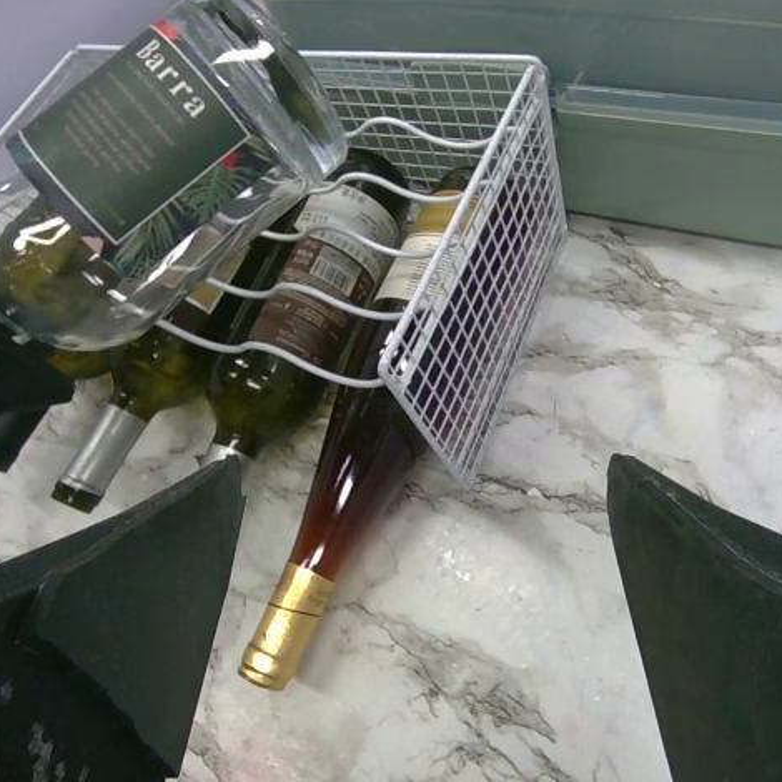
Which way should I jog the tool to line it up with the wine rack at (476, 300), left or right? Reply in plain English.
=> For the wine rack at (476, 300), it's right.
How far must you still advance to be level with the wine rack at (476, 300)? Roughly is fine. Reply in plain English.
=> Estimated 18 cm.
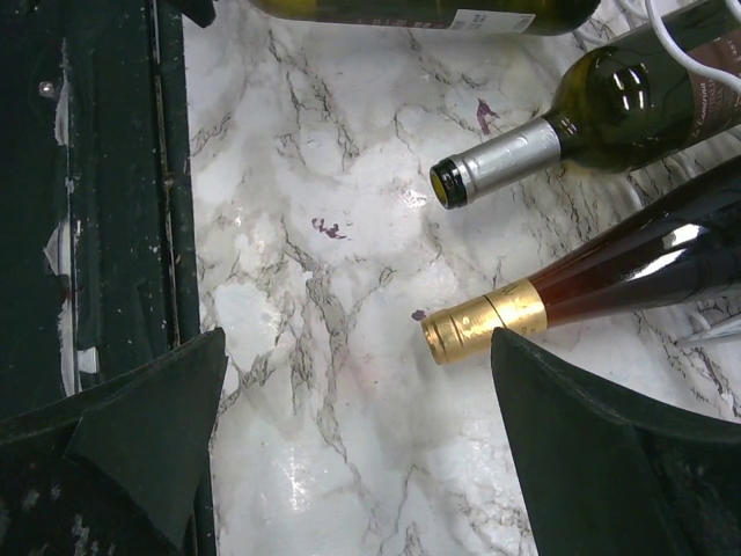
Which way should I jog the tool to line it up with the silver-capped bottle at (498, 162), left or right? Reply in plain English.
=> For the silver-capped bottle at (498, 162), it's right.
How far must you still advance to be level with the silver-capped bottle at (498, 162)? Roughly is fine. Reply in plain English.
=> Estimated 13 cm.
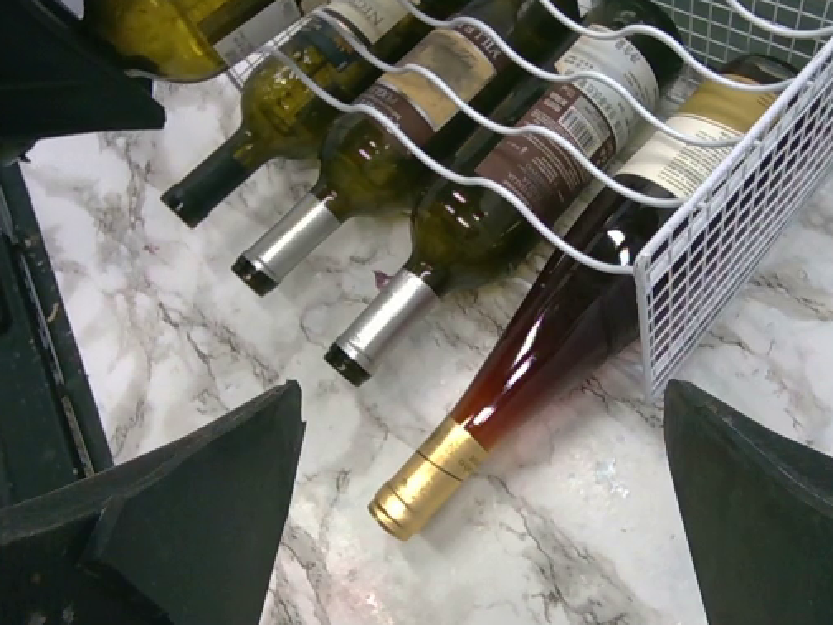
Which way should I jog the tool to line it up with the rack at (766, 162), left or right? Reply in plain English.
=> For the rack at (766, 162), it's right.
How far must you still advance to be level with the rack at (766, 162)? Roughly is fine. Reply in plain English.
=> Estimated 15 cm.
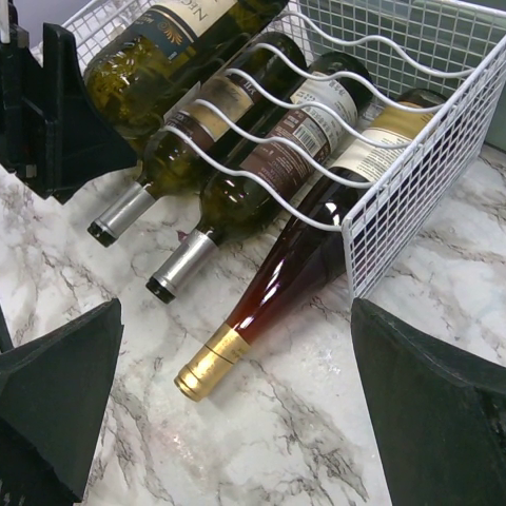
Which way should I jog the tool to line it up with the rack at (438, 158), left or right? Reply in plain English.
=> For the rack at (438, 158), it's right.
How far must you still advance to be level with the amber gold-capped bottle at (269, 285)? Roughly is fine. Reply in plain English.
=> Estimated 12 cm.
